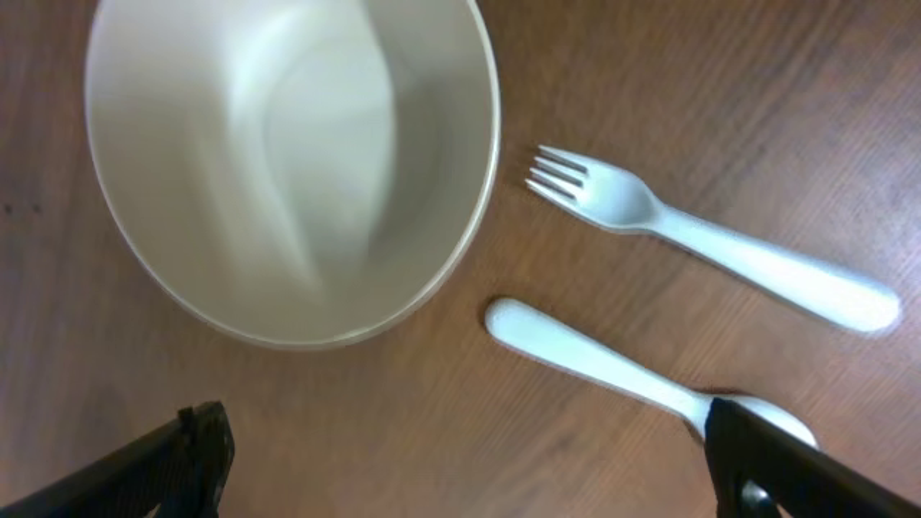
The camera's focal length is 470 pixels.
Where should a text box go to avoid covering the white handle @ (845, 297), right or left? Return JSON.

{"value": "left"}

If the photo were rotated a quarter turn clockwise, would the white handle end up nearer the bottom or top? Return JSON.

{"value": "bottom"}

